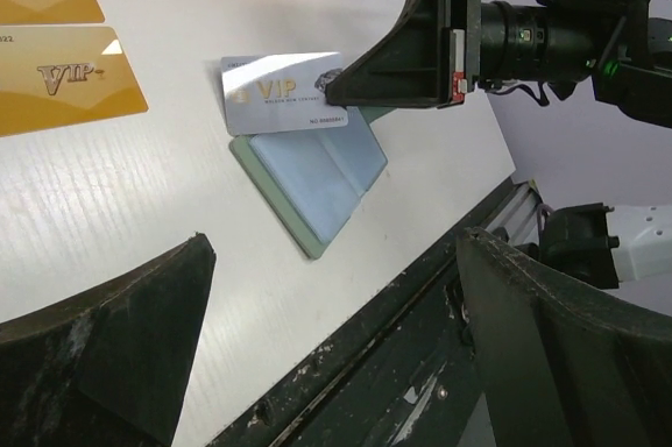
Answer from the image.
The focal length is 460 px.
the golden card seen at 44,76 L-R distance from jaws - Left 5.9 inches
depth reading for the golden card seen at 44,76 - 8.9 inches
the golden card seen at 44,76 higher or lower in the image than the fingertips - Higher
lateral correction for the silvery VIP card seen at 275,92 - Left
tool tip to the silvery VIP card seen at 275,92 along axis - 6.9 inches
